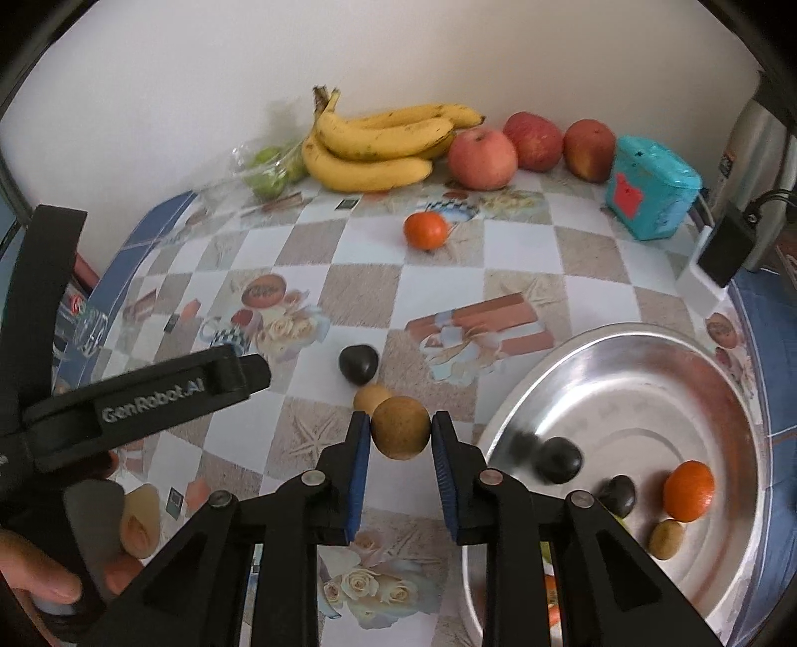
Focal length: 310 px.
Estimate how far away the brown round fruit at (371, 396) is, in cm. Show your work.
Physical span ≈ 2.1 cm
Opposite edges: (357, 410), (382, 386)
Apparent span = sqrt((382 - 357)^2 + (410 - 386)^2) = 35 px
Distance = focal length * physical span / apparent span = 310 * 2.1 / 35 = 18.6 cm
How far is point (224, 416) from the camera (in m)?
0.214
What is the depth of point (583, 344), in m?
0.156
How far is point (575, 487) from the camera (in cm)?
14.6
